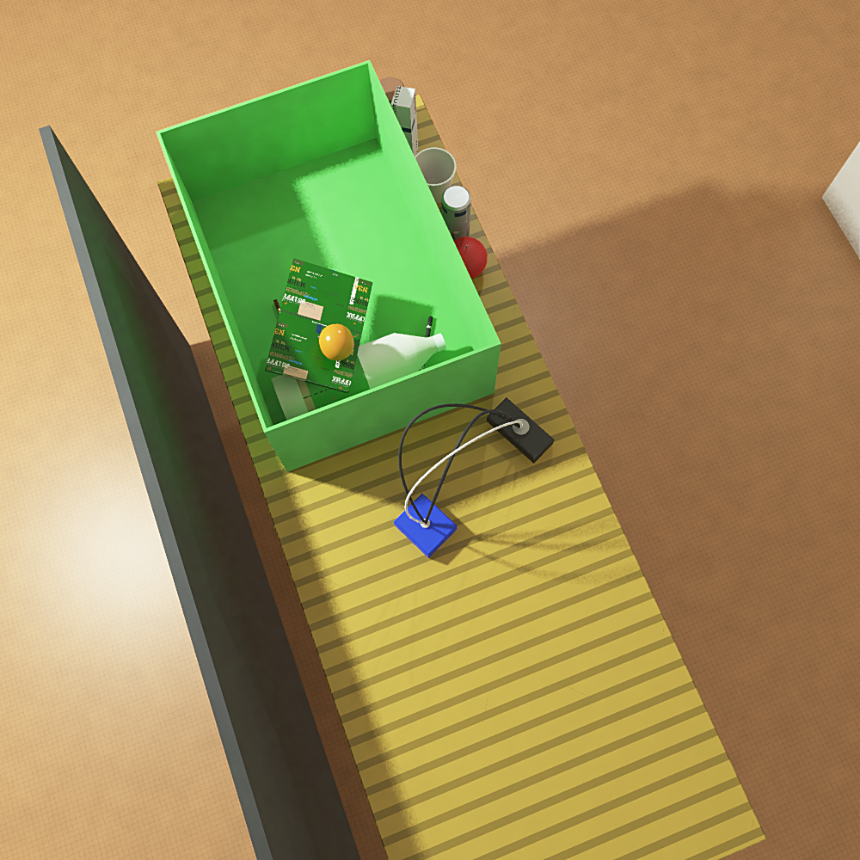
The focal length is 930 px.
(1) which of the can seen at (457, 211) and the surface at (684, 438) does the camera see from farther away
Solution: The surface at (684, 438)
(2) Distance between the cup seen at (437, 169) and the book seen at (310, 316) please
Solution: Approximately 44 centimetres
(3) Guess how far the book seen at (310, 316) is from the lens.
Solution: Approximately 161 centimetres
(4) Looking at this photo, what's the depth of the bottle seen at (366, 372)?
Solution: Approximately 162 centimetres
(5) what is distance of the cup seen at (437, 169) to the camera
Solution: Approximately 182 centimetres
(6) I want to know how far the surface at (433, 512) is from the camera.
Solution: Approximately 160 centimetres
